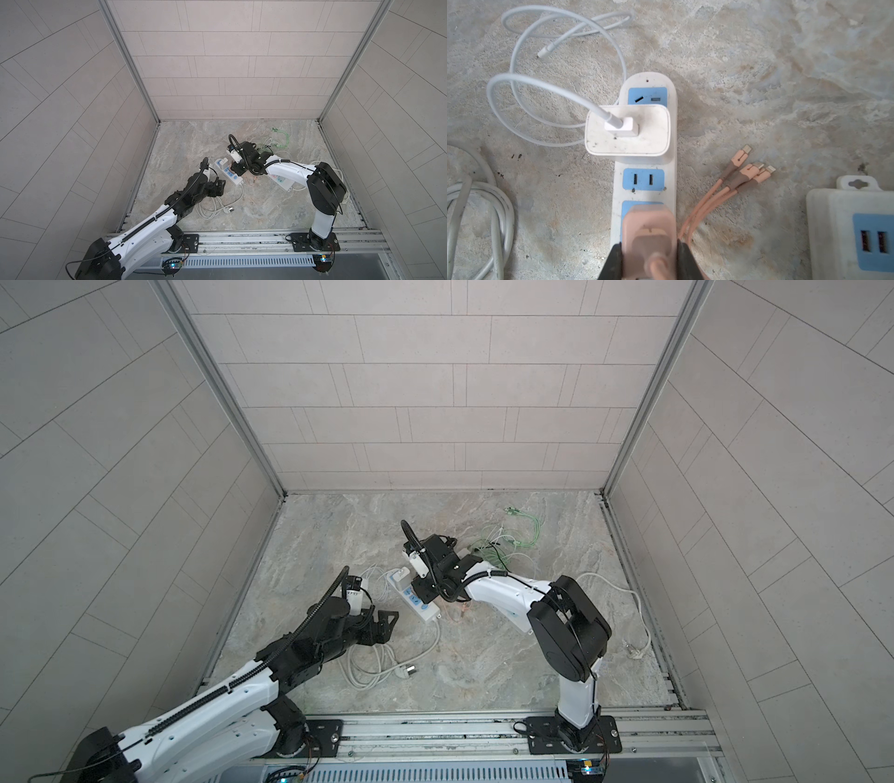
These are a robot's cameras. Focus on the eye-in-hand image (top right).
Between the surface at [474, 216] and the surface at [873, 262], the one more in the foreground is the surface at [873, 262].
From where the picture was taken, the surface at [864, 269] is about 139 millimetres away.
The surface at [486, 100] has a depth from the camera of 200 millimetres.
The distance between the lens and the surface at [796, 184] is 179 millimetres.
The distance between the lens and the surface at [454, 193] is 167 millimetres.
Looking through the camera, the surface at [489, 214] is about 177 millimetres away.
